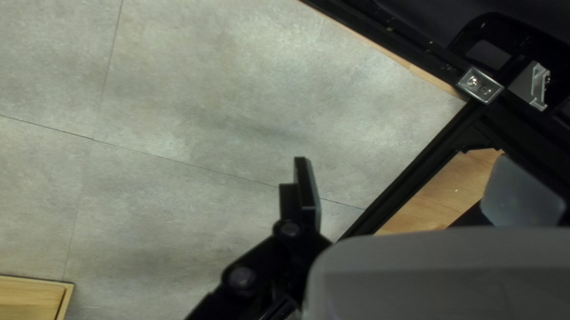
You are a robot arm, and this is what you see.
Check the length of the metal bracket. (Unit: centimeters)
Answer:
3.3
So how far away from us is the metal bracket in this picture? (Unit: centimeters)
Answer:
28.6
